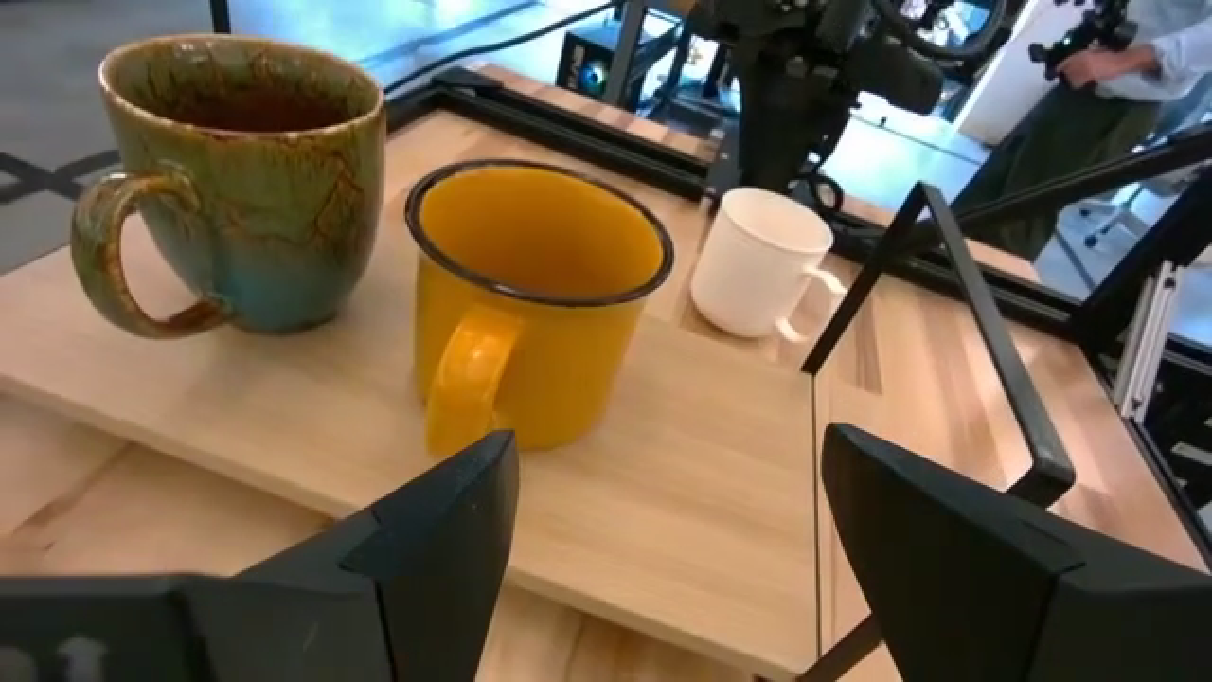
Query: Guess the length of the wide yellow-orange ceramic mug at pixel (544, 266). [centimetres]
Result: 13 centimetres
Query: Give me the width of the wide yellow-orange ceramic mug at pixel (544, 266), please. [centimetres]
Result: 9 centimetres
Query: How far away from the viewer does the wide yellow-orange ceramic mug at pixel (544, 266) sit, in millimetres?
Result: 315 millimetres
